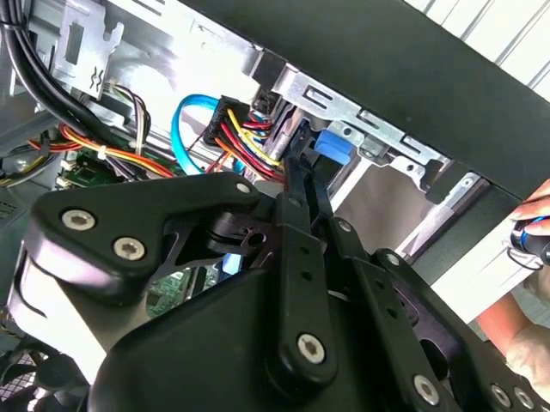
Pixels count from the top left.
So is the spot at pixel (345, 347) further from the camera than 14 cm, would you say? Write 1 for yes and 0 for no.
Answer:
0
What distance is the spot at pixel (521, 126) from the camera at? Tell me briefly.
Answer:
About 13.1 cm from the camera.
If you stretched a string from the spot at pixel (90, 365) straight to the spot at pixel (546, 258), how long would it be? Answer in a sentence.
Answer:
That's roughly 40.3 cm.
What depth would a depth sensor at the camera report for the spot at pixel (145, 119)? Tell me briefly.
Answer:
Close to 25.4 cm.
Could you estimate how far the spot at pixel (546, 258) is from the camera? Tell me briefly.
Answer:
Looks like 33.0 cm.
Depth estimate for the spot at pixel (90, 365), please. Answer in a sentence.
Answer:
It's roughly 6.5 cm from the lens.
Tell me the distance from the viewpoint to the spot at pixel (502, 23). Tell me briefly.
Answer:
Somewhere near 26.7 cm.
